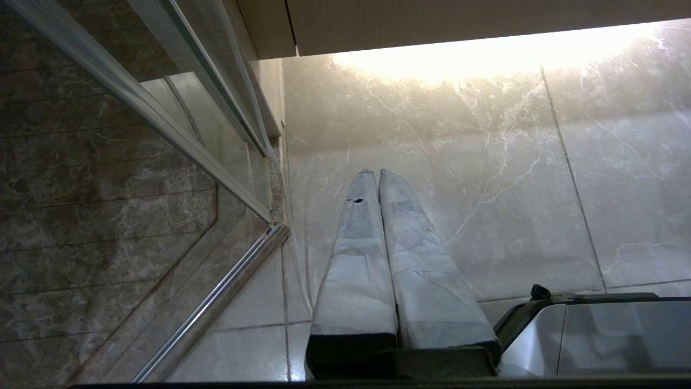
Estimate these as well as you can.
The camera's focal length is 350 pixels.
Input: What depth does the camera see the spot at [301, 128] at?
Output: 732 mm
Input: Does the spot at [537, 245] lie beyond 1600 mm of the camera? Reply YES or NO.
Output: NO
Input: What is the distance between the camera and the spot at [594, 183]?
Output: 693 mm
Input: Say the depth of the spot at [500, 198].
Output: 689 mm
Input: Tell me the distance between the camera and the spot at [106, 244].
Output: 651 mm
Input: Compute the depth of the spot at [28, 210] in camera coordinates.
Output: 674 mm
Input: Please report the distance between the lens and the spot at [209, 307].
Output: 602 mm
